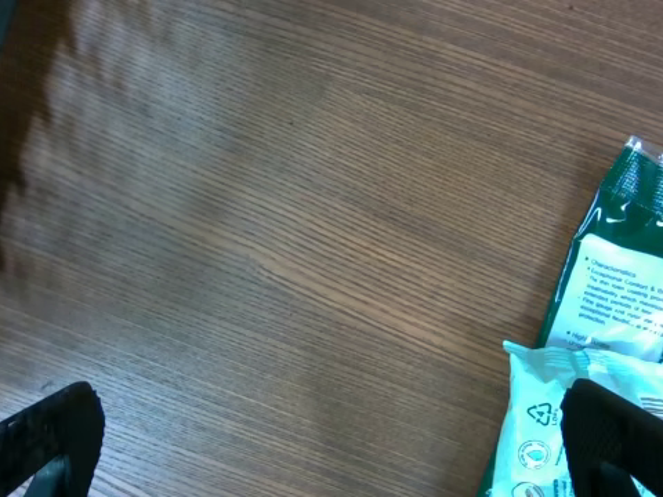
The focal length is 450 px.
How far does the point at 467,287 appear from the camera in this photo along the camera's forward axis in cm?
21.4

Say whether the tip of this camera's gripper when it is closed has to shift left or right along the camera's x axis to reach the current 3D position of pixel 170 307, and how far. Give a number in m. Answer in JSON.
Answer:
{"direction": "left", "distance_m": 0.079}

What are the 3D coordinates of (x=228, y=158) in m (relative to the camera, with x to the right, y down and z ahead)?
(-0.050, -0.044, 0.218)

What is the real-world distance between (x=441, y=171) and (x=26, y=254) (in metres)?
0.208

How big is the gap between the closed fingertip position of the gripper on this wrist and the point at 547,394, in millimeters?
126

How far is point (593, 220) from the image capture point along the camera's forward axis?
0.674ft

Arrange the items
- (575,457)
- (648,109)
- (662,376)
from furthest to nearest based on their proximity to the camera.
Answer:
1. (648,109)
2. (662,376)
3. (575,457)

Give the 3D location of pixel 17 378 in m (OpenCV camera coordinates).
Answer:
(-0.158, 0.065, 0.224)

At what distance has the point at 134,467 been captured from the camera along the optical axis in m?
0.222

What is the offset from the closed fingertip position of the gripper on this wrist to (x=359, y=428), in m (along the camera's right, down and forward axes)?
(0.014, 0.054, 0.122)

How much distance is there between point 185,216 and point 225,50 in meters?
0.083

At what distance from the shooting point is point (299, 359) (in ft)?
0.714

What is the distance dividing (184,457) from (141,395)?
0.123ft

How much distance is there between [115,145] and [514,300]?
0.681 ft

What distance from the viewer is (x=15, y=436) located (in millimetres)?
67

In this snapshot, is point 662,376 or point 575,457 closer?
point 575,457

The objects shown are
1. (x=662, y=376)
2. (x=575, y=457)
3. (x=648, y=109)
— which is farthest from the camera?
(x=648, y=109)

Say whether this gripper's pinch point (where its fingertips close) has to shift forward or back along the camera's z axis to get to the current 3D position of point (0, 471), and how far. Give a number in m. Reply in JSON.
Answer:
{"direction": "back", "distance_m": 0.032}

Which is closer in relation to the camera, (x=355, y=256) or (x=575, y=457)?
(x=575, y=457)

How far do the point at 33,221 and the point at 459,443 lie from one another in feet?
0.774

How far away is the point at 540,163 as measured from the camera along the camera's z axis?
212 millimetres

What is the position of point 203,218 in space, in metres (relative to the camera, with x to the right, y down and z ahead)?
(-0.062, -0.014, 0.219)

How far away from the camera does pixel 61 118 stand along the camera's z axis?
221 millimetres

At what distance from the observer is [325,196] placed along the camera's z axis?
21.6 cm

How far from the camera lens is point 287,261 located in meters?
0.217

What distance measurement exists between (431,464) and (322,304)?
94 millimetres

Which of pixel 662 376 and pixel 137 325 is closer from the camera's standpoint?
pixel 662 376
